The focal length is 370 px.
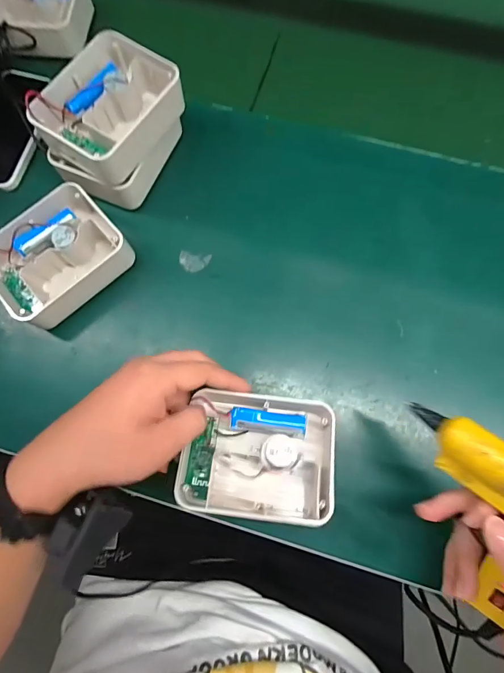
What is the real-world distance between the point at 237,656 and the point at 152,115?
0.506m

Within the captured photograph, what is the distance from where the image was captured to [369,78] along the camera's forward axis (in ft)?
1.790

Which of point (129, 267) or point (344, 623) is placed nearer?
point (129, 267)

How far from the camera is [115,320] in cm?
38.3

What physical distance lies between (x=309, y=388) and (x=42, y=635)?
434mm

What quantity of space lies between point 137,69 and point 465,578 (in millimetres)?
528

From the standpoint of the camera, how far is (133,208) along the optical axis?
15.96 inches

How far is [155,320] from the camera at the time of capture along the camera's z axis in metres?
0.378

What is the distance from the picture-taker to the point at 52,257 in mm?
375

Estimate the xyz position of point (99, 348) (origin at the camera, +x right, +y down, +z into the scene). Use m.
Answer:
(-0.157, 0.013, 0.378)

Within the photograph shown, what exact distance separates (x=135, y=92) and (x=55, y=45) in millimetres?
196

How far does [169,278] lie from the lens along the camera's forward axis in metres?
0.389

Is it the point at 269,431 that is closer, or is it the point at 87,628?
the point at 269,431

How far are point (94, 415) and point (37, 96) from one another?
0.305 m

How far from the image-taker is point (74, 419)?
0.275 meters

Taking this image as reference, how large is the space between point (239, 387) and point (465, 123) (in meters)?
0.501

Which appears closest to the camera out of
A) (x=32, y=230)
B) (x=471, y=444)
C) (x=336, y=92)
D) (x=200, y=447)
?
(x=471, y=444)

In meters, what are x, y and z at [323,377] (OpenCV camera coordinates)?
(0.072, 0.041, 0.370)

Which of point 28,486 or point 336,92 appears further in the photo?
point 336,92

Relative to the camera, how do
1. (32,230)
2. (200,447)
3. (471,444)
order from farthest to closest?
(32,230) > (200,447) > (471,444)

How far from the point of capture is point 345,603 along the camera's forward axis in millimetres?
515

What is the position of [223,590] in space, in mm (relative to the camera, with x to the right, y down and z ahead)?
(-31, 274, 397)

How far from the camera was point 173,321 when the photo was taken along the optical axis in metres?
0.378
